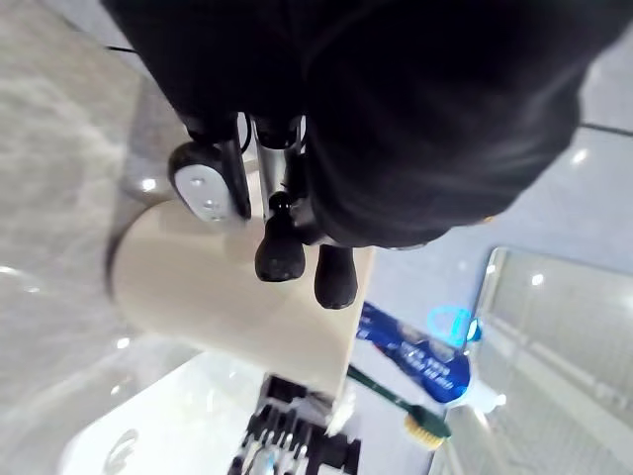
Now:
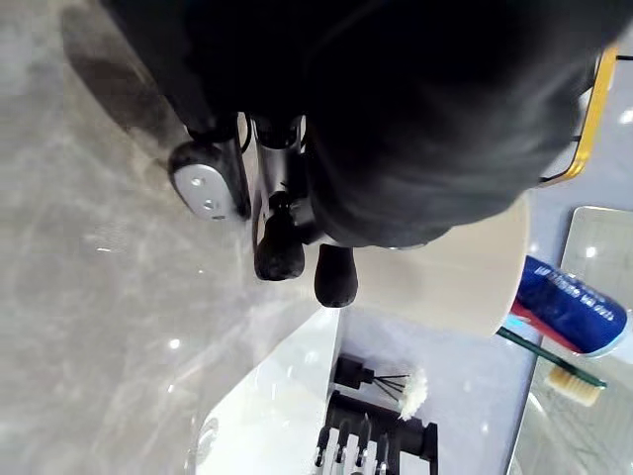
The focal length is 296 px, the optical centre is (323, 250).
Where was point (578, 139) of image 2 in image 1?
hidden
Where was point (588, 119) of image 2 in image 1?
hidden
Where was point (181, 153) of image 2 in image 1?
on the gripper
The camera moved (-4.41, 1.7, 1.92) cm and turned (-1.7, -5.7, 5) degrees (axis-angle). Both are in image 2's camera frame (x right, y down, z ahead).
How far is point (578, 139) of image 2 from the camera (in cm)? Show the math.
In image 1: hidden, so can't triangulate
Depth ≈ 31.2 cm
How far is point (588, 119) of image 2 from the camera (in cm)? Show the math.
In image 1: hidden, so can't triangulate
Depth ≈ 30.2 cm
